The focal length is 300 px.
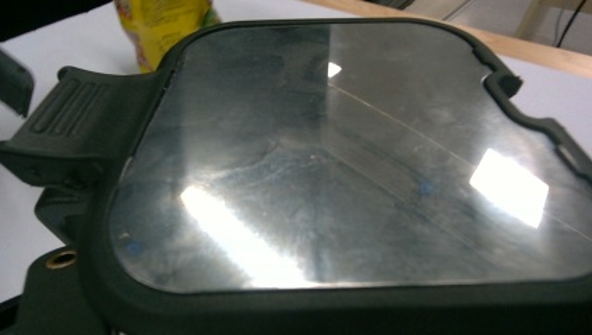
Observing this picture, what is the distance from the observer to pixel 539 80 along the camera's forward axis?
24.0 cm

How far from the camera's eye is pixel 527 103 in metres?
0.223

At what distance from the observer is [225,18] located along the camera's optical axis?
0.368 m

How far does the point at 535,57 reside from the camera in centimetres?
29.7

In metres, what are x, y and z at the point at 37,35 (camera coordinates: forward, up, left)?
(0.374, 0.165, 0.320)

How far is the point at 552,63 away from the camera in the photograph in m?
0.287

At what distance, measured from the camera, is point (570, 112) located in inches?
8.39

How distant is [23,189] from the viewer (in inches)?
8.18

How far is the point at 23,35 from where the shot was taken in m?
0.378

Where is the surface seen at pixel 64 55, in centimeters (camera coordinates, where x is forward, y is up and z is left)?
(33.4, 12.6, 25.5)

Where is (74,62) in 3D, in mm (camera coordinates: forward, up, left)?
(323, 114, 236)

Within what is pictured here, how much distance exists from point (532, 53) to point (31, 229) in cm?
44.6

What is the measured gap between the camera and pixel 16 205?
0.650ft
